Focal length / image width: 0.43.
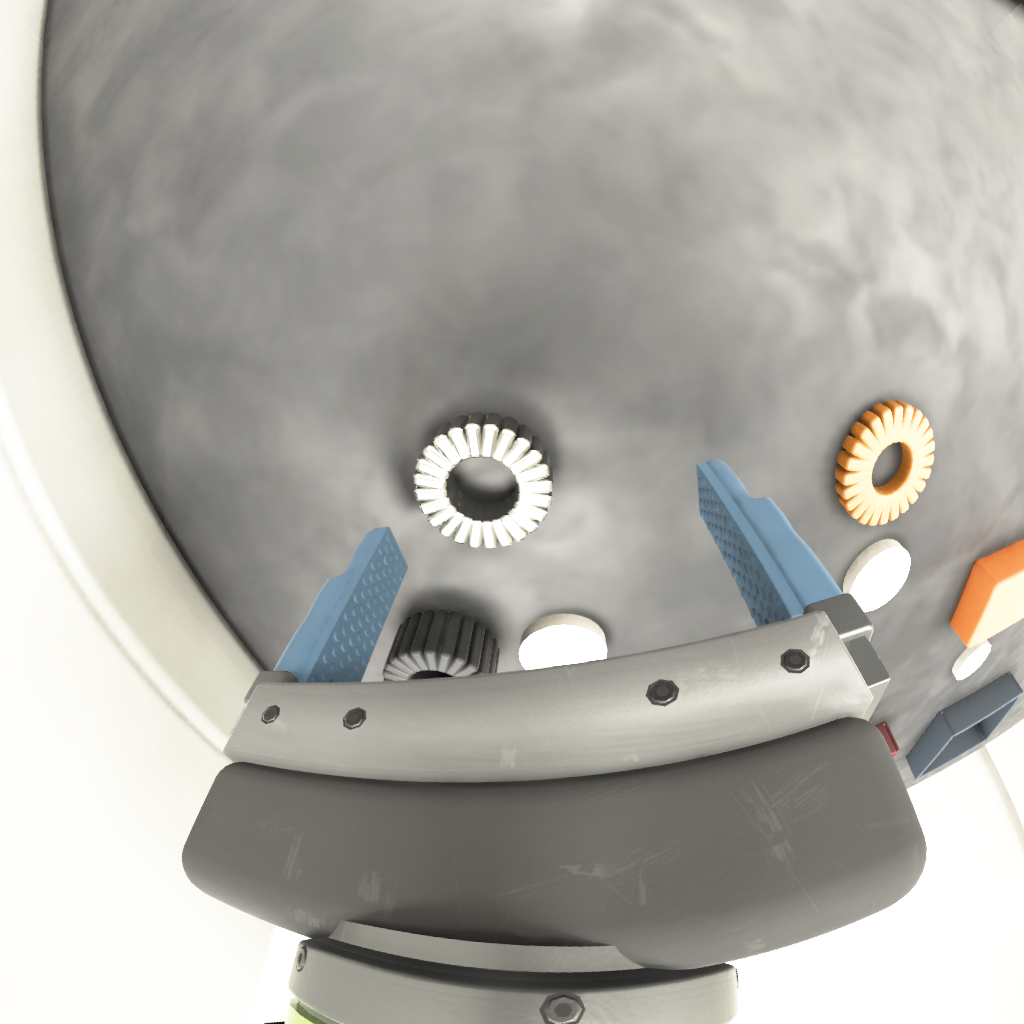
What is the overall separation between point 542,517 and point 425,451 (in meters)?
0.049

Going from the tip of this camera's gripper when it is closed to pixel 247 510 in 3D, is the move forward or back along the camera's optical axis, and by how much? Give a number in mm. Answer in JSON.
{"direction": "forward", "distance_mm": 38}

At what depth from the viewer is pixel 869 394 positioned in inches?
5.51

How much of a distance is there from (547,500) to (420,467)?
4.7 cm

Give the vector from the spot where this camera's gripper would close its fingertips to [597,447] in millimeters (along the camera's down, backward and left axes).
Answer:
(-27, -11, -22)

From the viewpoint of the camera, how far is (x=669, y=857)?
36mm

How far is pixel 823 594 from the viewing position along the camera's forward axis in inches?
2.94

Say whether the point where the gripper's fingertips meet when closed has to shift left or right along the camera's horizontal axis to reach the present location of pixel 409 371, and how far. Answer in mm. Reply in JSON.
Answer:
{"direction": "left", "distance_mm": 48}

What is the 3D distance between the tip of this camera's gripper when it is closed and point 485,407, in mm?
46

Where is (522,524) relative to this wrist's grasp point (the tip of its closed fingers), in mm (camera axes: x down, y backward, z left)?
(2, -11, 7)

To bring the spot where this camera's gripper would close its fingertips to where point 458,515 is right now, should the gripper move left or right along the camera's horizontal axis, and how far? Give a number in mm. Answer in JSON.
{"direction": "left", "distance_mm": 31}

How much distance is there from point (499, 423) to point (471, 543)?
0.049 m

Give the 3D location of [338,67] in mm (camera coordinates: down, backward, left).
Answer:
(-161, -93, 63)

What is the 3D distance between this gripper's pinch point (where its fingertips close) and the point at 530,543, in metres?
0.037

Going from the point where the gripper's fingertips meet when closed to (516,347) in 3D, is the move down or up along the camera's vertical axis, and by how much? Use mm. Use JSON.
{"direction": "up", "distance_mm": 60}

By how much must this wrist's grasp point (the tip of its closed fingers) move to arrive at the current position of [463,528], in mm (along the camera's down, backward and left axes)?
(4, -14, 29)

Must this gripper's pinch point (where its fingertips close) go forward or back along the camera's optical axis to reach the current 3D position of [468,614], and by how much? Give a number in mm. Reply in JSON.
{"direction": "forward", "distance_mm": 59}

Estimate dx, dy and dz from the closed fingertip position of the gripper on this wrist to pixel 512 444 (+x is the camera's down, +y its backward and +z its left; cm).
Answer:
(-2.6, 0.3, 1.0)

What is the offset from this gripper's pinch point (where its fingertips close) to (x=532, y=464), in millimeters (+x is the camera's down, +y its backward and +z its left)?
(-19, 1, 3)

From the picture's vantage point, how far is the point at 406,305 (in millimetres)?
142
